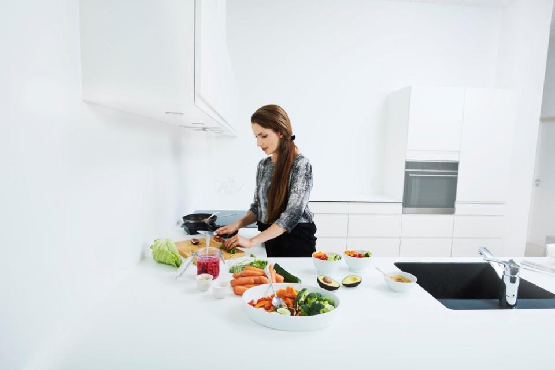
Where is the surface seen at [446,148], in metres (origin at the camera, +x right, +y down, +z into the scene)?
(1.77, -0.38, 3.33)

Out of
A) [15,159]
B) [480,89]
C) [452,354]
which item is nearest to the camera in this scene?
[15,159]

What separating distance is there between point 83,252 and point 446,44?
164 inches

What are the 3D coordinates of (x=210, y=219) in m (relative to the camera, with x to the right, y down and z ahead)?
(-0.43, 0.23, 2.05)

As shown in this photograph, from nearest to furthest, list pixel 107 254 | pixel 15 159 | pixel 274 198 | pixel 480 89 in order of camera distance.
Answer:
pixel 15 159 → pixel 107 254 → pixel 274 198 → pixel 480 89

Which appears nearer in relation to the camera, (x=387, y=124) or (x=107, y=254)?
(x=107, y=254)

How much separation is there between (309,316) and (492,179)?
3391mm

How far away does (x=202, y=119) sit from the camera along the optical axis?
4.81ft

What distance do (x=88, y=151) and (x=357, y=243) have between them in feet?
9.39

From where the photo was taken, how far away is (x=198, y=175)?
3064 mm

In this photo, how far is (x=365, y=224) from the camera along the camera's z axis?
10.9ft

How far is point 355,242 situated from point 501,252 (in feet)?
5.84

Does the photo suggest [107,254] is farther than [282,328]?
Yes

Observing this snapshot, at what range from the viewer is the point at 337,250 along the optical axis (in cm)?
335

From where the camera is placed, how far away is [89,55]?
90 cm

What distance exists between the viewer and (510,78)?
356 centimetres

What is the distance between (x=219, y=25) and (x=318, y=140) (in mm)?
2459

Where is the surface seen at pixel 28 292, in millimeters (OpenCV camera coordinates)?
(-565, 243, 721)

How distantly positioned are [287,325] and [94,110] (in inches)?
34.6

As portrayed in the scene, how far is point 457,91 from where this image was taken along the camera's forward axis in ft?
10.7

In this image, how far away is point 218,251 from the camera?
1.29 m

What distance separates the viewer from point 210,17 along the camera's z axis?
1047 millimetres

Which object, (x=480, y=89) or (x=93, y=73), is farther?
(x=480, y=89)
